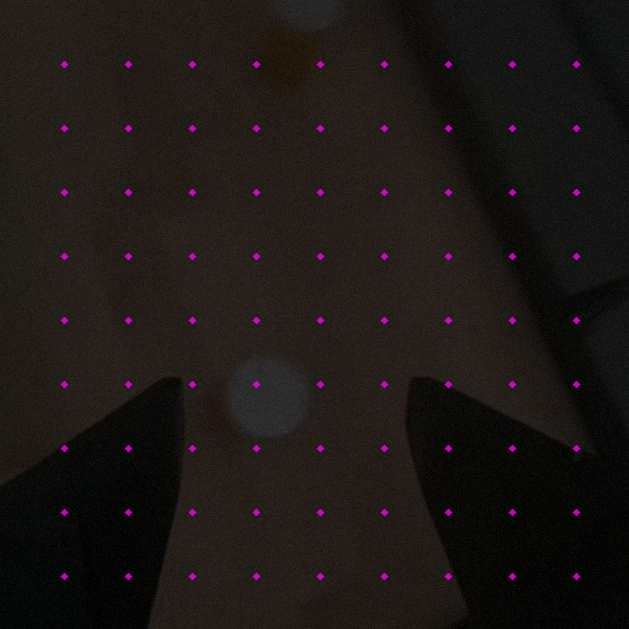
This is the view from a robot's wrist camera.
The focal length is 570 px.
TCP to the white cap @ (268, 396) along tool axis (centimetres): 18
